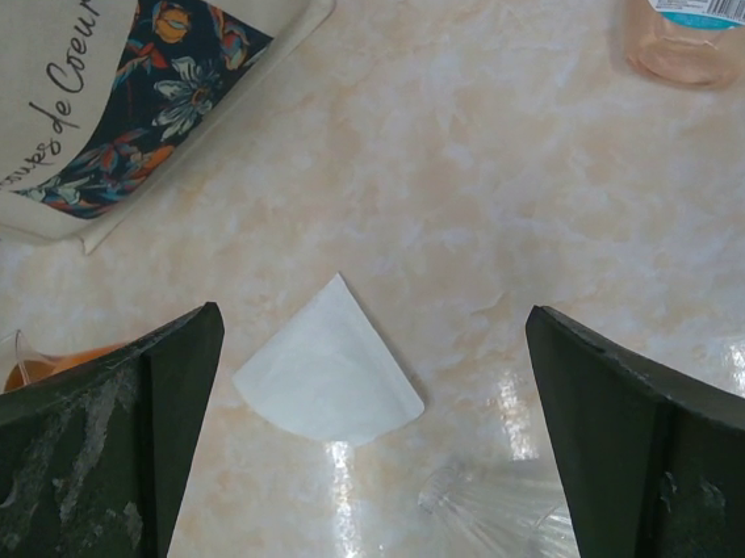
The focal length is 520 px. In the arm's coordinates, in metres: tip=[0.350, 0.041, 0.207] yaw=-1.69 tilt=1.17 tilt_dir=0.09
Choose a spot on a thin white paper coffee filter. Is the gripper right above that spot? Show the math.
Thin white paper coffee filter: at (325, 381)
Spot straight below the gripper: (512, 349)
Error right in the image ≈ -0.134 m
Error up in the image ≈ -0.020 m
Image right, in the arm's axes = (cos(yaw), sin(yaw)) = (cos(-1.69), sin(-1.69)) = (-0.119, -0.993)
Image up, in the arm's axes = (-sin(yaw), cos(yaw)) = (0.993, -0.119)
Move = error right * image right + error up * image up = -0.134 * (-0.119, -0.993) + (-0.020) * (0.993, -0.119) = (-0.004, 0.135) m
Target = tip + move = (0.350, 0.041) + (-0.004, 0.135) = (0.346, 0.176) m
Length of the move = sqrt((-0.004)^2 + 0.135^2) = 0.135 m
Lined up (within 0.02 m)? 0.135 >= 0.02, so no
